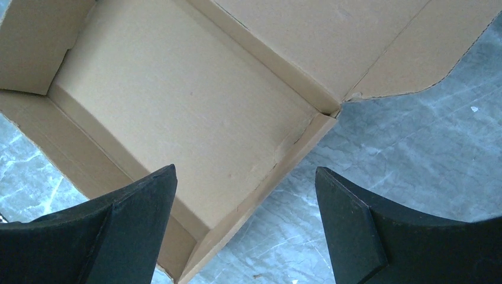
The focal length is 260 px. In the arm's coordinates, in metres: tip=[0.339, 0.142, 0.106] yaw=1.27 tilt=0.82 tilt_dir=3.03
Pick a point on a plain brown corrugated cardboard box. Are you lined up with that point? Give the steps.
Plain brown corrugated cardboard box: at (192, 92)
Where the gripper would land if lowered straight down: (270, 153)
Offset right in the image ≈ -0.076 m
Offset up in the image ≈ 0.059 m
Image right, in the arm's axes = (cos(yaw), sin(yaw)) = (cos(1.27), sin(1.27)) = (0.296, 0.955)
Image up, in the arm's axes = (-sin(yaw), cos(yaw)) = (-0.955, 0.296)
Move = offset right × image right + offset up × image up = -0.076 × (0.296, 0.955) + 0.059 × (-0.955, 0.296) = (-0.079, -0.055) m
Goal = tip + move = (0.339, 0.142) + (-0.079, -0.055) = (0.260, 0.087) m
Length of the move = √((-0.079)² + (-0.055)²) = 0.096 m
Lined up (within 0.02 m)? 0.096 ≥ 0.02, so no
